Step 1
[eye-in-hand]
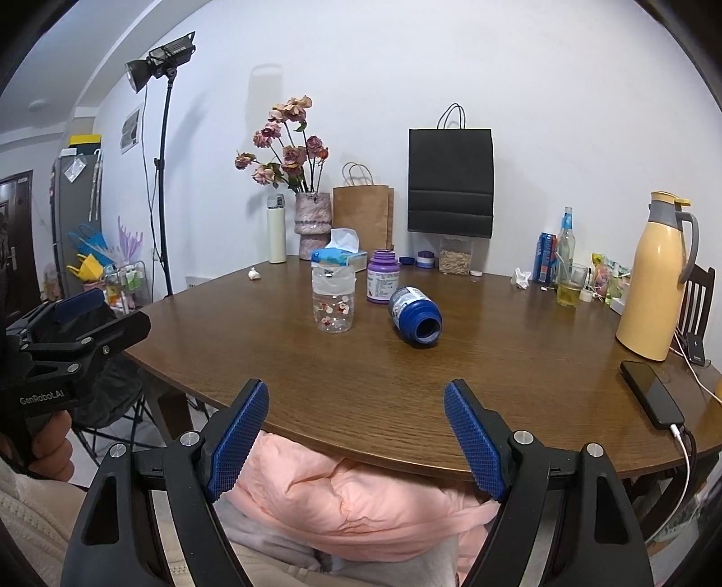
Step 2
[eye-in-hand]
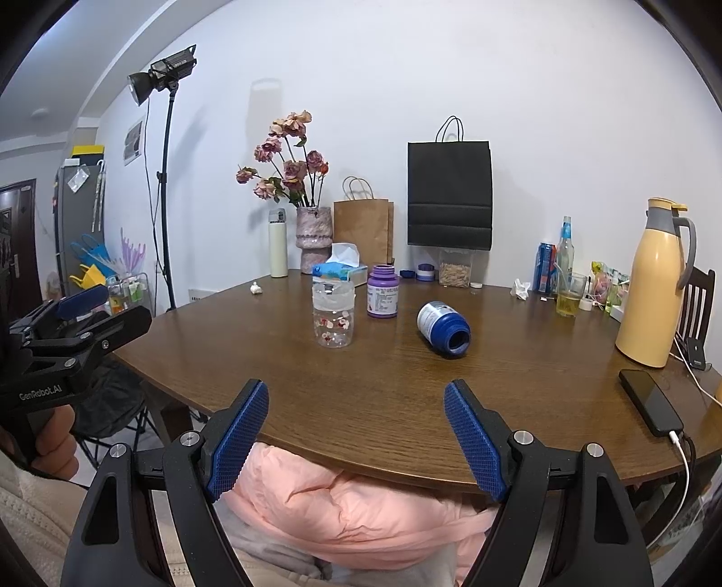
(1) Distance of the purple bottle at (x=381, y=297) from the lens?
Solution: 0.530 m.
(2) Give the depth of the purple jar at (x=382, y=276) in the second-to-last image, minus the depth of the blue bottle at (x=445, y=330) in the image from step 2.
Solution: 0.140 m.
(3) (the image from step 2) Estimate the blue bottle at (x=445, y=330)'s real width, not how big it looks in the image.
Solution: 0.064 m.
